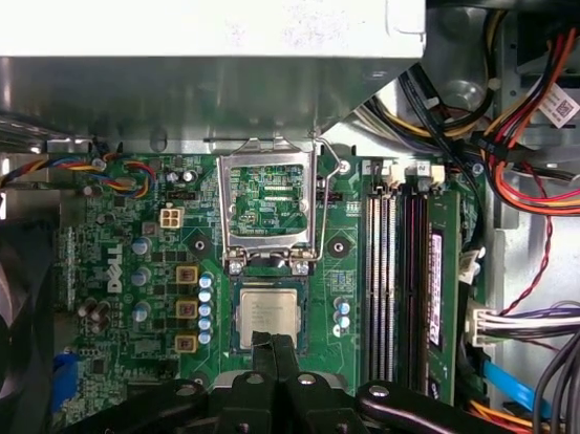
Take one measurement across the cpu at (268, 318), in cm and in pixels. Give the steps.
Real span ≈ 3.4 cm
Opposite edges: (236, 318), (299, 318)
Span in pixels = 299 - 236 = 63 px
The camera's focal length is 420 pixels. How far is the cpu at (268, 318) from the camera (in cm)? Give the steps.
Depth = focal length · real span / span in pixels = 420 · 3.4 / 63 = 22.7 cm
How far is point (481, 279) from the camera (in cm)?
22.6
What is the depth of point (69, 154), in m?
0.225
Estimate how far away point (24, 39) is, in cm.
8.5
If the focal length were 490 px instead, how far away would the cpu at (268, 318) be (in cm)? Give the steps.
Depth = focal length · real span / span in pixels = 490 · 3.4 / 63 = 26.4 cm
